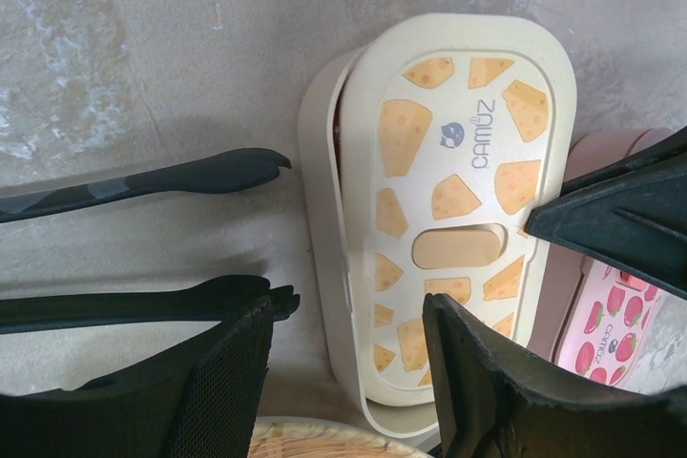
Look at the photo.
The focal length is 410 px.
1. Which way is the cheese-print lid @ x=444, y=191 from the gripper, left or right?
right
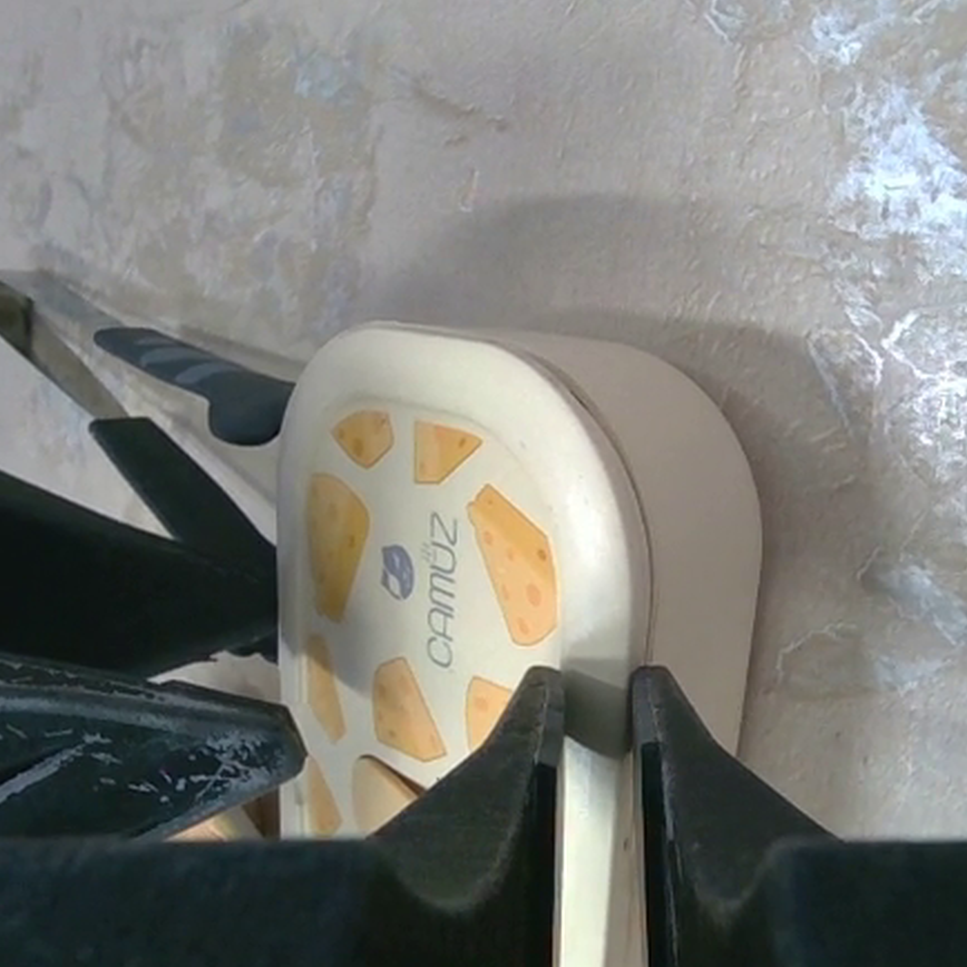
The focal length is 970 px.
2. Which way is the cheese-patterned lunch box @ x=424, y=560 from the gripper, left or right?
left
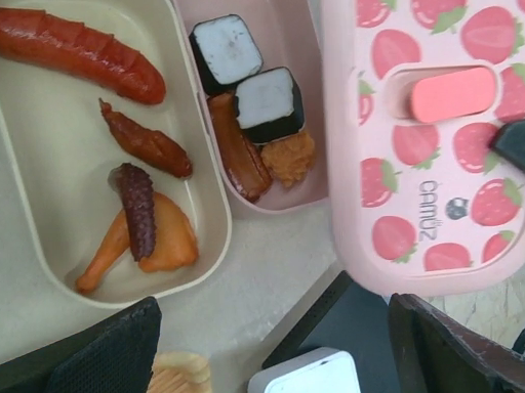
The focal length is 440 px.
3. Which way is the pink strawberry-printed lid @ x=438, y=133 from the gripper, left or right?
right
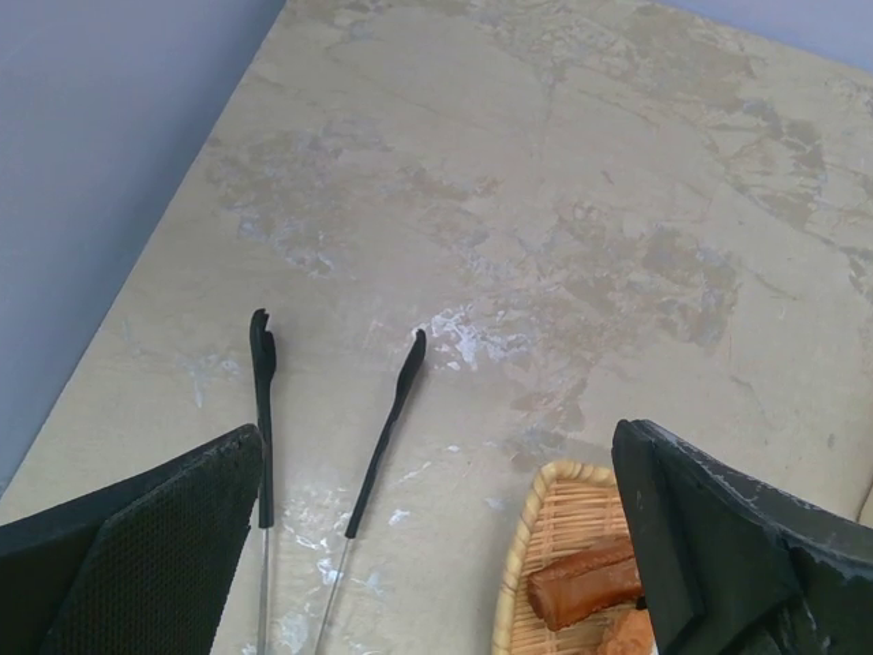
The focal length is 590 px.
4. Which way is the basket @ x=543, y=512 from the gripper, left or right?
right
